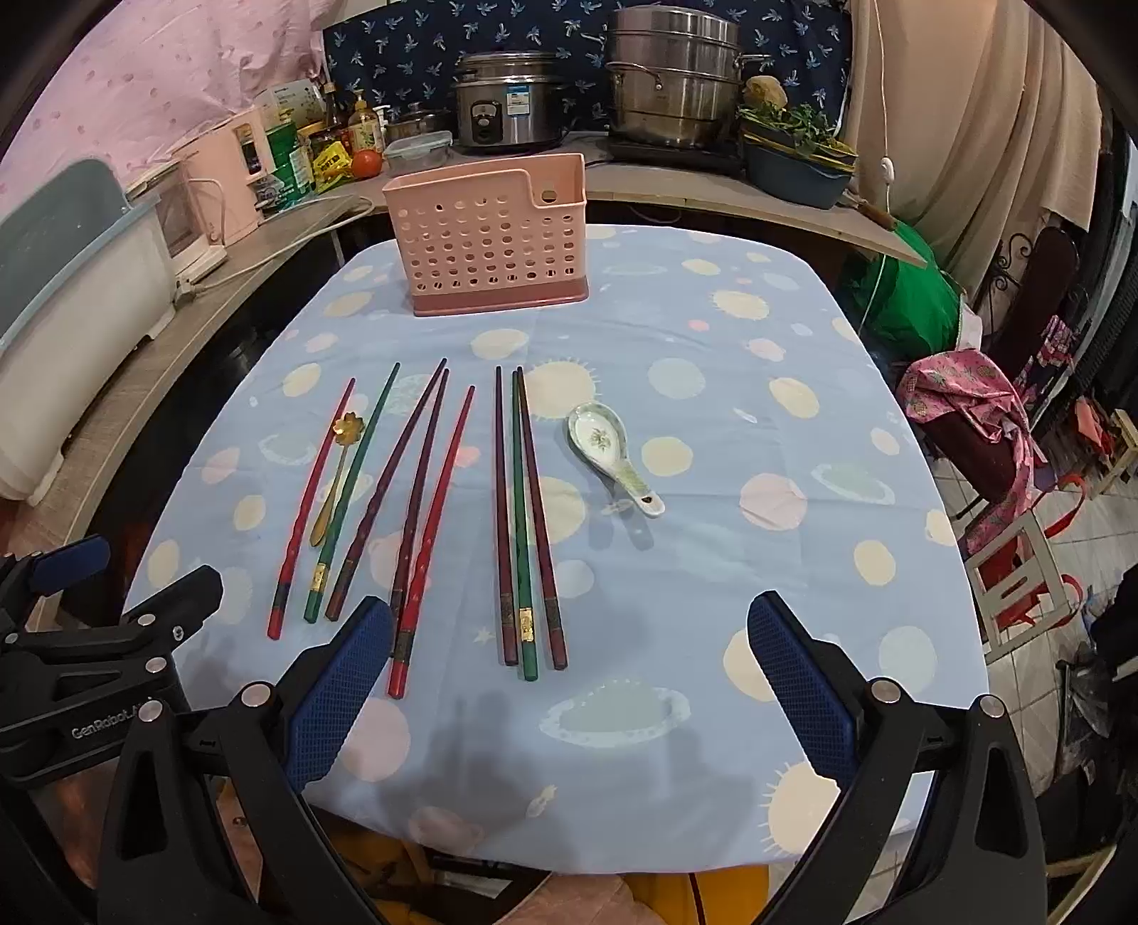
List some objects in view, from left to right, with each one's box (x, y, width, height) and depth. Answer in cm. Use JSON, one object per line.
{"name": "red chopstick", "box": [267, 377, 89, 263], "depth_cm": 22.2}
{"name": "green chopstick", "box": [304, 362, 96, 261], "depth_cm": 24.6}
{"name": "gold metal spoon", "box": [309, 413, 55, 134], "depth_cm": 31.6}
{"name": "red chopstick", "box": [326, 358, 121, 262], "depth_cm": 25.5}
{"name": "red tomato", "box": [351, 149, 32, 31], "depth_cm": 71.9}
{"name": "pink plastic basket", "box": [383, 153, 205, 162], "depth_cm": 35.6}
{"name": "clear plastic container", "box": [383, 130, 70, 46], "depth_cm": 68.6}
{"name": "red chopstick", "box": [388, 386, 87, 313], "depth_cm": 23.0}
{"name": "red chopstick", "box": [389, 369, 61, 254], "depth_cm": 24.5}
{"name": "red chopstick", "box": [494, 366, 25, 300], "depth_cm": 22.9}
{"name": "green chopstick", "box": [511, 371, 27, 310], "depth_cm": 22.8}
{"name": "red chopstick", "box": [517, 366, 51, 304], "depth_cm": 22.5}
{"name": "white ceramic spoon", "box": [567, 402, 98, 116], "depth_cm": 31.1}
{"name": "green plastic bag", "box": [845, 223, 114, 139], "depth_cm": 69.3}

